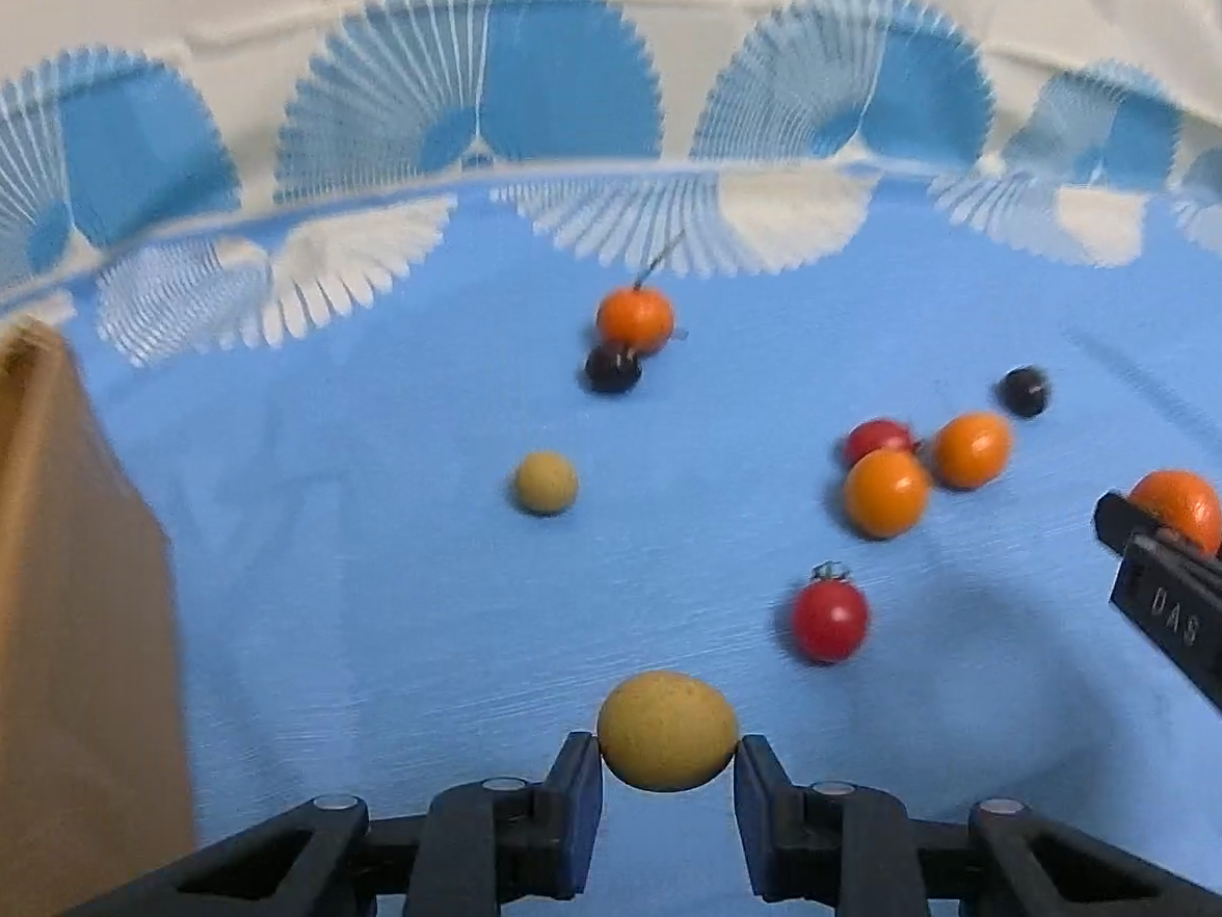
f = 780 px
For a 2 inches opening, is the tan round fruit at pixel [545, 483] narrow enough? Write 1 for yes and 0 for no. 1
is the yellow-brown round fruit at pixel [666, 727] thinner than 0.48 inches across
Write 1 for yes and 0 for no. 0
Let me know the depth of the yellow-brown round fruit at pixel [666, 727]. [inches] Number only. 5.6
